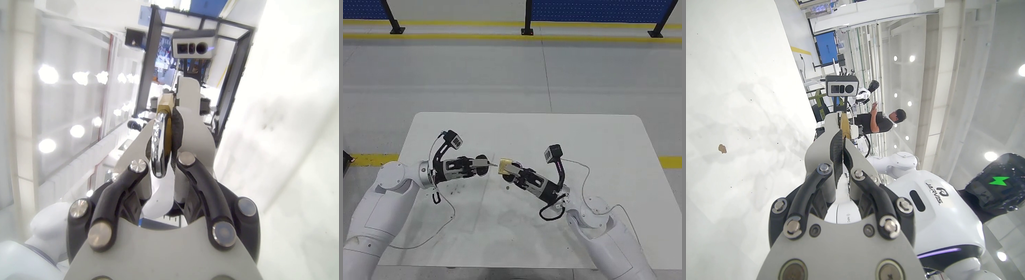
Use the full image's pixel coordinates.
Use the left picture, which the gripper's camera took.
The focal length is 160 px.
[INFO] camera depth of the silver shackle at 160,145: 100 millimeters.
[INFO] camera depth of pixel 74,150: 4151 millimeters.
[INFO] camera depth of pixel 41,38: 2417 millimeters.
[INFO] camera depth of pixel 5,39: 2019 millimeters.
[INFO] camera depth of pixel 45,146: 3246 millimeters.
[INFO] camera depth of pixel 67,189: 4060 millimeters.
